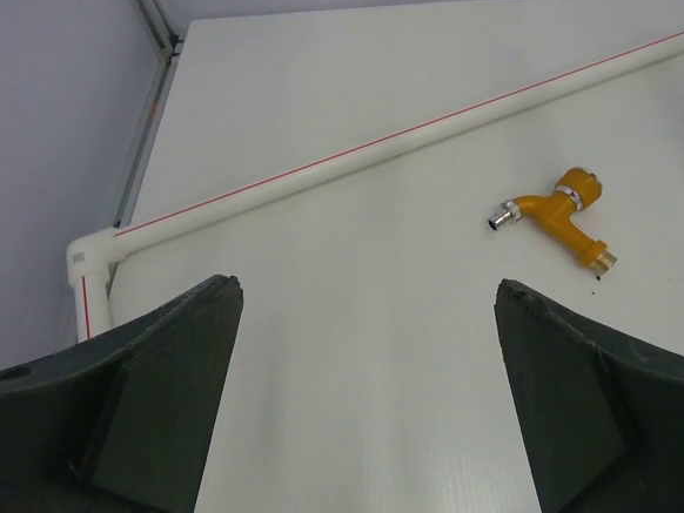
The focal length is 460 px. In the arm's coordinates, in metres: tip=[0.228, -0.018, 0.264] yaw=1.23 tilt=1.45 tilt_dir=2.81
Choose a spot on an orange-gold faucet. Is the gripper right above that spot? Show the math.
Orange-gold faucet: pixel (578, 189)
Spot straight below the gripper: (390, 430)
Offset right in the picture: about 0.180 m
Offset up in the picture: about 0.201 m
Picture right, in the arm's axes = (cos(yaw), sin(yaw)) = (cos(1.23), sin(1.23)) = (0.334, 0.942)
Picture up, in the arm's axes = (-sin(yaw), cos(yaw)) = (-0.942, 0.334)
Move = offset right * picture right + offset up * picture up = 0.180 * (0.334, 0.942) + 0.201 * (-0.942, 0.334) = (-0.129, 0.237) m
Goal = tip + move = (0.228, -0.018) + (-0.129, 0.237) = (0.099, 0.219) m
Length of the move = sqrt((-0.129)^2 + 0.237^2) = 0.270 m
Lined up (within 0.02 m)? 0.270 >= 0.02, so no
